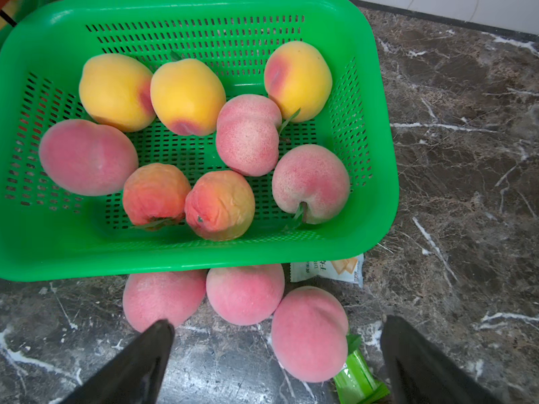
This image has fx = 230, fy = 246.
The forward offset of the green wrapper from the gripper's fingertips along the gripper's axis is 68 millimetres.
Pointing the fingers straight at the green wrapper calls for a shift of 83 millimetres to the right and 183 millimetres down.
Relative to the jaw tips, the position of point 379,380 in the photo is lower.
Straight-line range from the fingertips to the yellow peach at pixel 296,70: 233 millimetres.
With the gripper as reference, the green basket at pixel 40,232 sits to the left.
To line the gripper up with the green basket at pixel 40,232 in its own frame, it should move 236 millimetres to the left and 38 millimetres down.
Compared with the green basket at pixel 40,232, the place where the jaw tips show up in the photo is lower.
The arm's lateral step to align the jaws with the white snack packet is 71 millimetres to the right.
